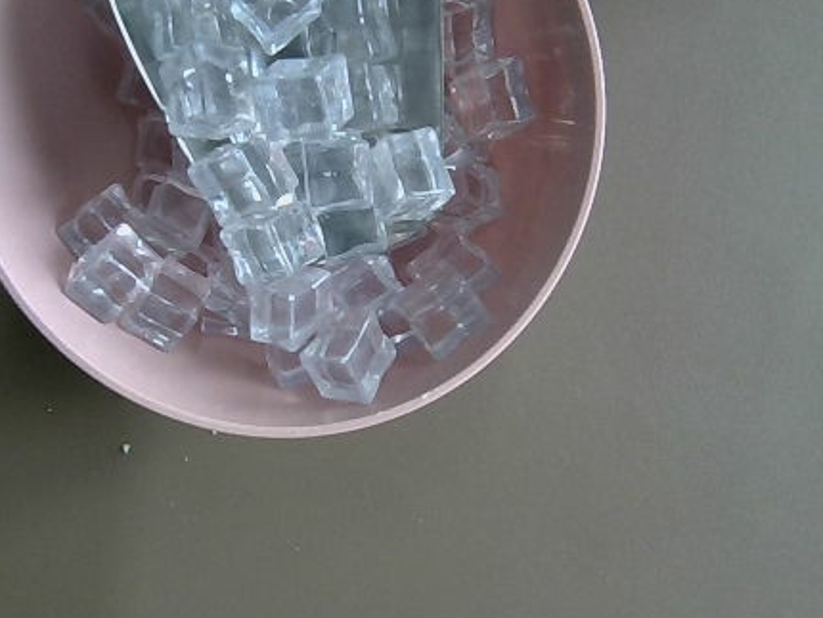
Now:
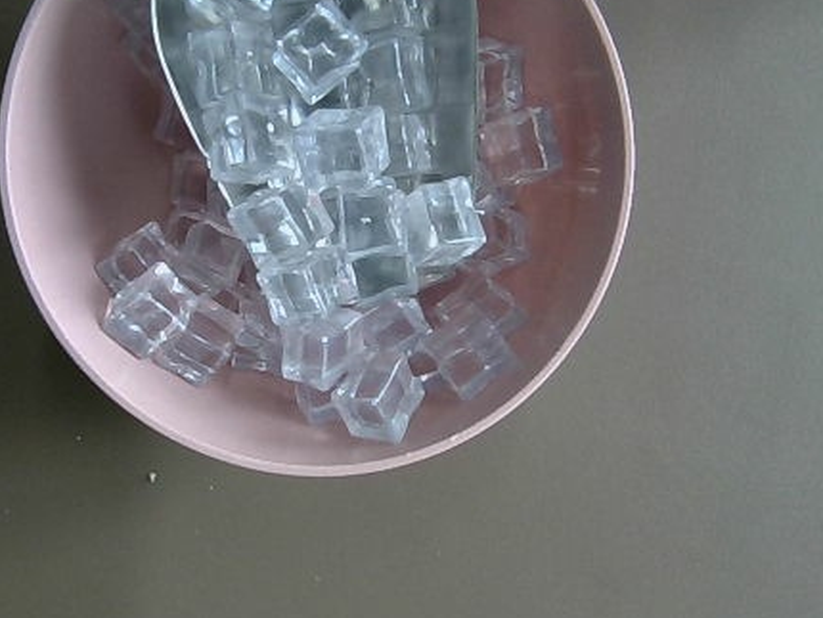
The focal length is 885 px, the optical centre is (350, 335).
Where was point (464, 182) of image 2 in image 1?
[431, 134]
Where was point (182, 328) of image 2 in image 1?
[146, 290]
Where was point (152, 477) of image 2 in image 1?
[125, 448]
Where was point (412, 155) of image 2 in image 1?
[377, 107]
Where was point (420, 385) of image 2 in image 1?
[392, 345]
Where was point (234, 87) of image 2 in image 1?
[191, 38]
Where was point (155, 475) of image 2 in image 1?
[129, 446]
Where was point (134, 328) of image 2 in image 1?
[98, 292]
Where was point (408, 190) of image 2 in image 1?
[374, 142]
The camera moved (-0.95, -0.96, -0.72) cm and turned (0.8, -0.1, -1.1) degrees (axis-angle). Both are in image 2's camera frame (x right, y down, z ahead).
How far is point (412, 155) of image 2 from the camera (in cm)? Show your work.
Same point in image 1: (377, 107)
Lens distortion: small
Corrected for the turn = (377, 107) rotated by (-0.8, 0.1, 1.1) degrees = (383, 121)
Parallax in y = 121 - 155 = -34 px
Pixels from centre = 121 - 335 = -214 px
Depth = (focal length * move down - pixels from centre * move ahead) / parallax = (885 * (-0.96) - (-214) * (-0.72)) / (-34) = (-849.6 - 154.08) / (-34) = -1003.68 / (-34) = 29.5 cm
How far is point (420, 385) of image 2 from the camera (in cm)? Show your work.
Same point in image 1: (392, 345)
Lens distortion: small
Corrected for the turn = (392, 345) rotated by (-0.8, 0.1, 1.1) degrees = (393, 358)
Parallax in x = 393 - 420 = -27 px
Pixels from centre = 393 - 350 = 43 px
Depth = (focal length * move right - pixels from centre * move ahead) / parallax = (885 * (-0.95) - 43 * (-0.72)) / (-27) = (-840.75 - (-30.96)) / (-27) = -809.79 / (-27) = 30.0 cm
